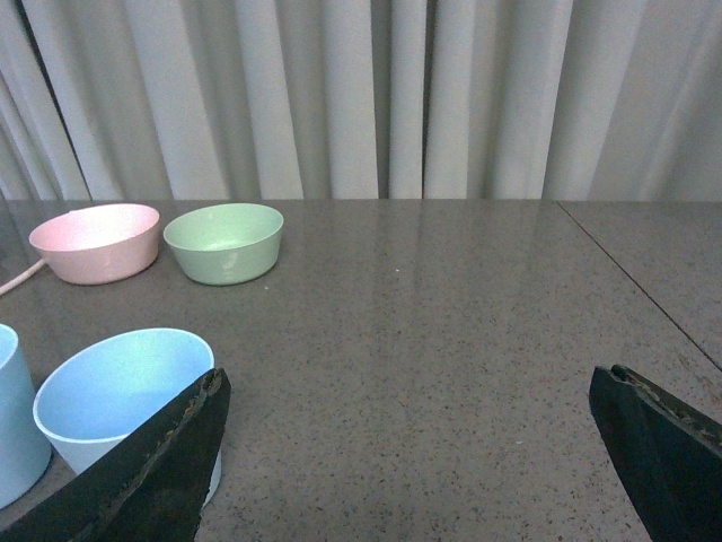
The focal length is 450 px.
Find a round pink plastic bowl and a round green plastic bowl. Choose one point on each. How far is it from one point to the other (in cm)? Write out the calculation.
Round pink plastic bowl: at (81, 259), depth ≈ 40.6 cm
Round green plastic bowl: at (246, 247), depth ≈ 40.6 cm
Difference in the image plane ≈ 15.1 cm
Depth difference = 40.6 - 40.6 = 0.0 cm
Total distance = √(difference in the image plane² + depth difference²) = √(15.1² + 0.0²) = 15.1 cm
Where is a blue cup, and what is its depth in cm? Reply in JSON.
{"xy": [24, 445], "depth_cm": 23.5}
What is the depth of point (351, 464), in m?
0.26
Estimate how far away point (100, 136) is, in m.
0.61
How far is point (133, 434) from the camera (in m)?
0.07
